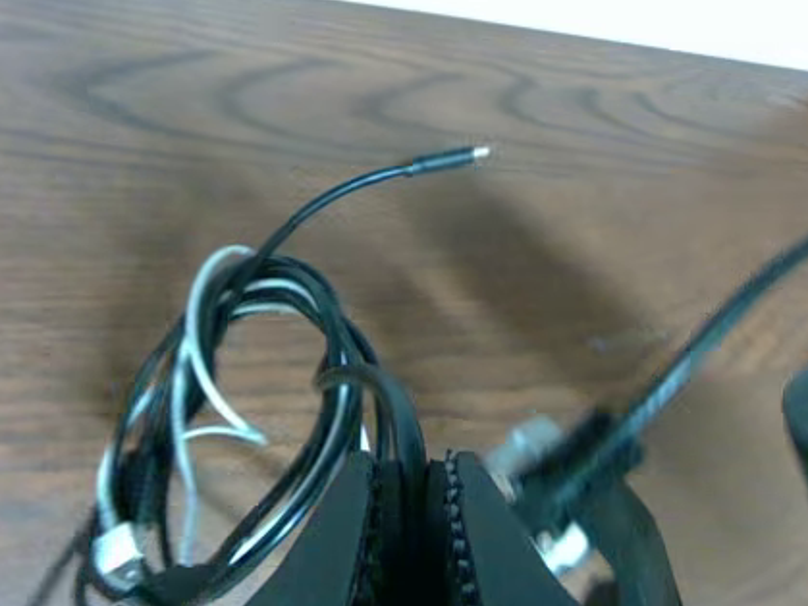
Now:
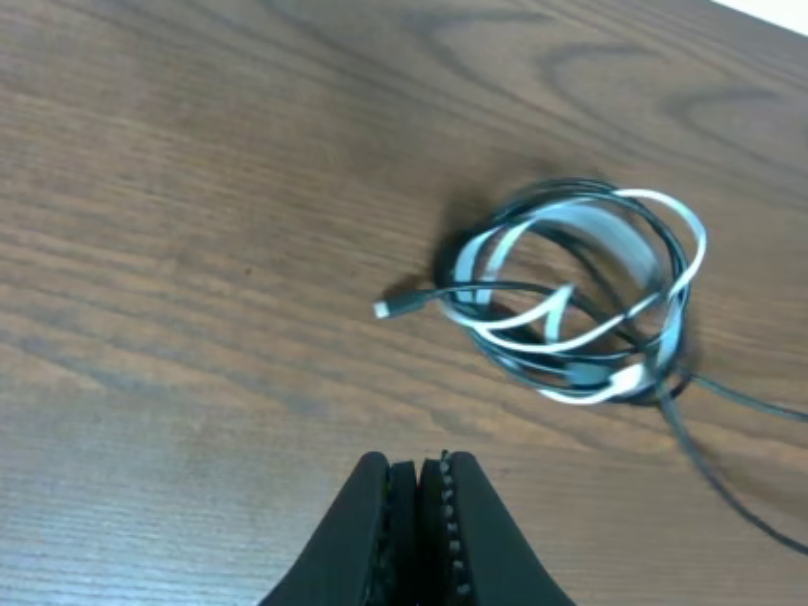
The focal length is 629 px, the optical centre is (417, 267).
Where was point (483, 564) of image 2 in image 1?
on the gripper
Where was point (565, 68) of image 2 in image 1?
[247, 95]
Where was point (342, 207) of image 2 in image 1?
[21, 290]
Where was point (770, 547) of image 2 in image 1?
hidden
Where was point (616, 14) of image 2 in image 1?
[288, 35]
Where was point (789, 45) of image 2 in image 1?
[465, 30]
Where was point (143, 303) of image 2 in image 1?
out of view
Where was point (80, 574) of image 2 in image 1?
out of view
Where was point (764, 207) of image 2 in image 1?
[475, 178]
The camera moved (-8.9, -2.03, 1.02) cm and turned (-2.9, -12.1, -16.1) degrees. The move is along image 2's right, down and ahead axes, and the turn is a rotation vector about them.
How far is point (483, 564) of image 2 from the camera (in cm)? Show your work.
In image 1: it moves with the camera, so can't triangulate
Depth by eye ≈ 6.3 cm
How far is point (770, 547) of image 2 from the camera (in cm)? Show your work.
In image 1: hidden, so can't triangulate
Depth by eye ≈ 40.2 cm
